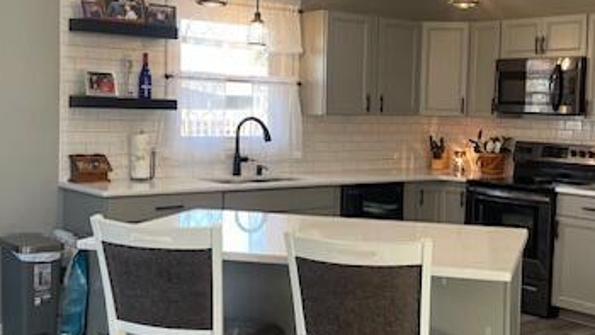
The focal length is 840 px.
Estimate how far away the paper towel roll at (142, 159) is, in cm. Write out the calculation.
Endpoints: (141, 132), (141, 181)
Real size ≈ 30.3 cm
Size in pixels = 181 - 132 = 49 px
Distance from the camera = focal length · real size / size in pixels = 840 · 30.3 / 49 = 519.4 cm
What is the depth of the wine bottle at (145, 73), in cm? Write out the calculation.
Endpoints: (145, 52), (145, 99)
Real size ≈ 29.8 cm
Size in pixels = 99 - 52 = 47 px
Distance from the camera = focal length · real size / size in pixels = 840 · 29.8 / 47 = 532.6 cm
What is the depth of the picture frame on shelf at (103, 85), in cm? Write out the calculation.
Endpoints: (85, 84), (117, 84)
Real size ≈ 19.4 cm
Size in pixels = 117 - 85 = 32 px
Distance from the camera = focal length · real size / size in pixels = 840 · 19.4 / 32 = 509.2 cm
